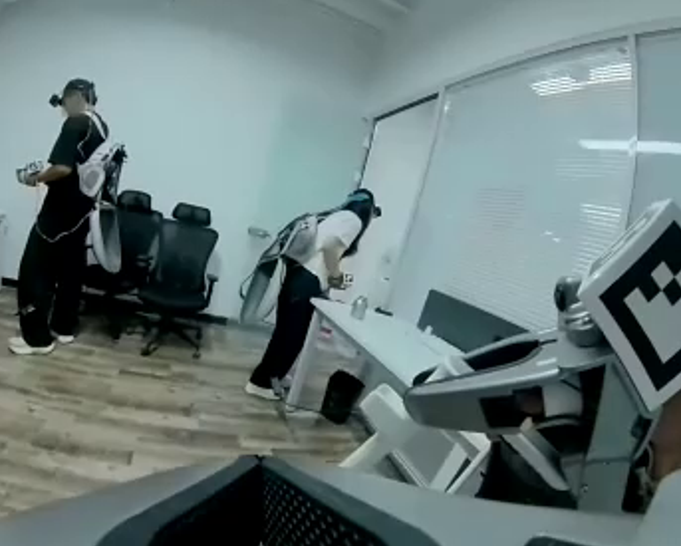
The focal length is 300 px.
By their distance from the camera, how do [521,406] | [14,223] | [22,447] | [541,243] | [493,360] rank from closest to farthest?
[521,406]
[493,360]
[22,447]
[541,243]
[14,223]

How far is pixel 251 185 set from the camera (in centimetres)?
272.8

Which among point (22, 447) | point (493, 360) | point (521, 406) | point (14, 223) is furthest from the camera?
point (14, 223)

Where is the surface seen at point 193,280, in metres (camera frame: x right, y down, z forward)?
(-1.268, 0.050, 2.404)

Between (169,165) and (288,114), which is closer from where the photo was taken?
(169,165)

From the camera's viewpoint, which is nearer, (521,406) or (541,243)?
(521,406)

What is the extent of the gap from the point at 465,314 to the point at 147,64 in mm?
3180

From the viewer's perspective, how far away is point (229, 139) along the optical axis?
257.0cm

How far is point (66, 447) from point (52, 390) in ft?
1.548

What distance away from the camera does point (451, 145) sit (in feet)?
6.443

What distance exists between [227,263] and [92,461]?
2.144m

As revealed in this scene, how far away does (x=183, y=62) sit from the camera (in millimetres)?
2249

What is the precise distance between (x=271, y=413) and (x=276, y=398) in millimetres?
174

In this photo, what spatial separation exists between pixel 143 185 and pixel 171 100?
0.831 m

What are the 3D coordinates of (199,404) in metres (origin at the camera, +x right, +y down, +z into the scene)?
(-0.823, 0.787, 1.547)

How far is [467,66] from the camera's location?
1927 millimetres

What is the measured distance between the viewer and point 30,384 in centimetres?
100.6

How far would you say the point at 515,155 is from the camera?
1541 mm

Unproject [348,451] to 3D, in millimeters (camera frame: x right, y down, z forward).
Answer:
(88, 1073, 1651)

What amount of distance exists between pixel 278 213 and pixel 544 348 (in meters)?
2.875

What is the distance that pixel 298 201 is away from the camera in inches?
116.01

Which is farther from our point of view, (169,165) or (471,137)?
(169,165)

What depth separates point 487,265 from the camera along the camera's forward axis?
1569 millimetres
